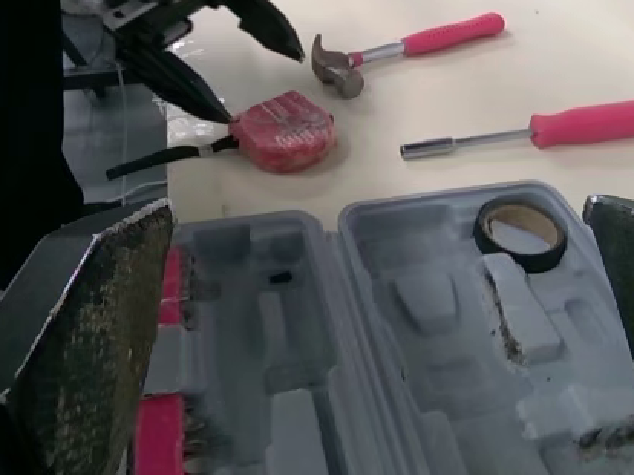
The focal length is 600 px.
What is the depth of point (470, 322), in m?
0.262
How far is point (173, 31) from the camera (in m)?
0.377
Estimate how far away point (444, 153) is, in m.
0.371
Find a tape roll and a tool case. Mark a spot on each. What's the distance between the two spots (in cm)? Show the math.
Tape roll: at (515, 212), depth ≈ 30.7 cm
Tool case: at (400, 391), depth ≈ 22.7 cm
Offset in the image plane ≈ 9.4 cm
Depth offset = 30.7 - 22.7 = 8.0 cm
Straight-line distance = √(offset in the image plane² + depth offset²) = √(9.4² + 8.0²) = 12.3 cm
